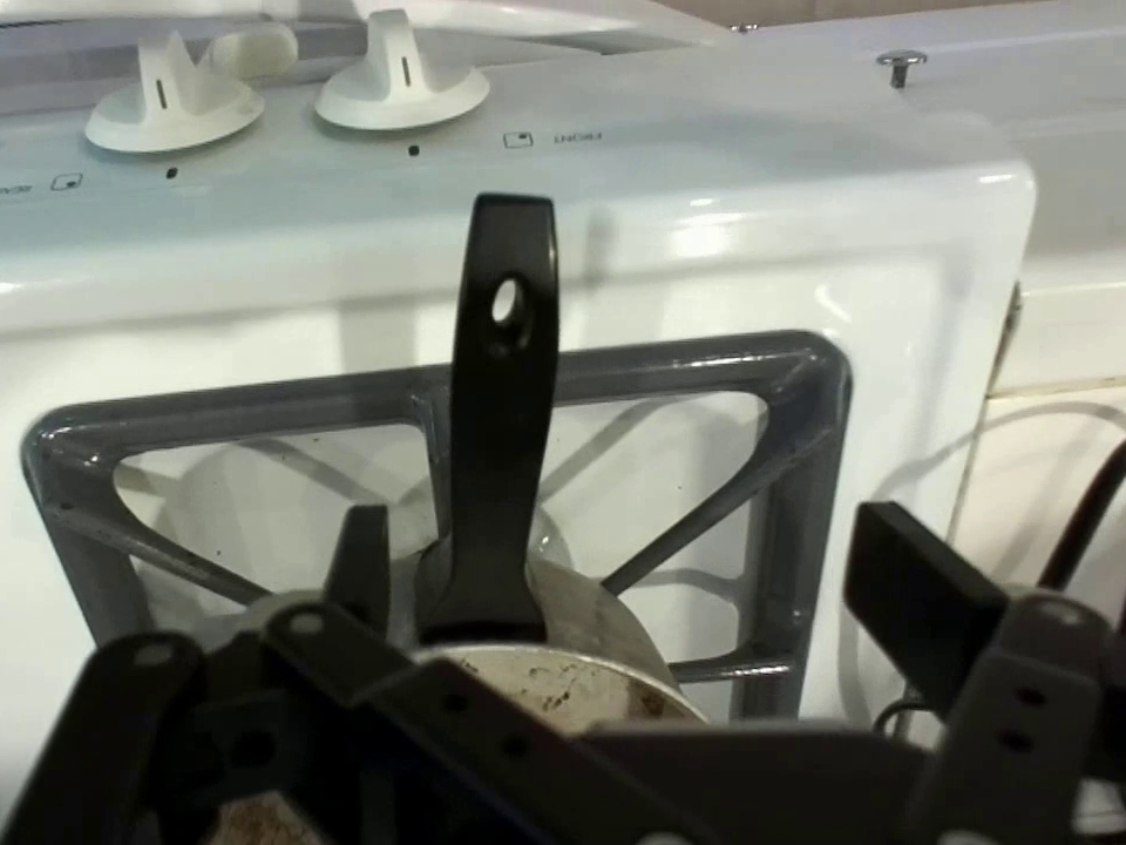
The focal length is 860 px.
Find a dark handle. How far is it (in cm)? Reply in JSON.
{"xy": [486, 608], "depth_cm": 22.4}
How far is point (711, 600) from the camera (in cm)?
35.4
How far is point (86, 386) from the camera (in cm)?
26.4
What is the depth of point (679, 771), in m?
0.09
